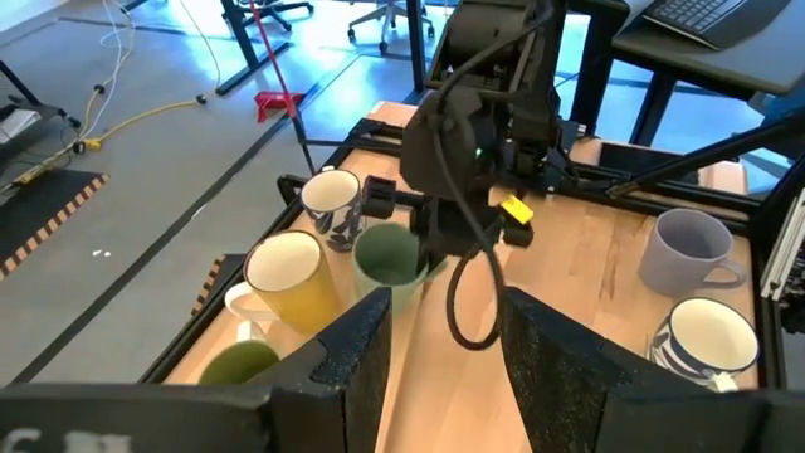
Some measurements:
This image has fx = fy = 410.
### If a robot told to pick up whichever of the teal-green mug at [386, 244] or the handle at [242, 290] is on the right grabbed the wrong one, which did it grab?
the handle

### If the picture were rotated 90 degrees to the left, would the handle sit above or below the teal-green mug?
below

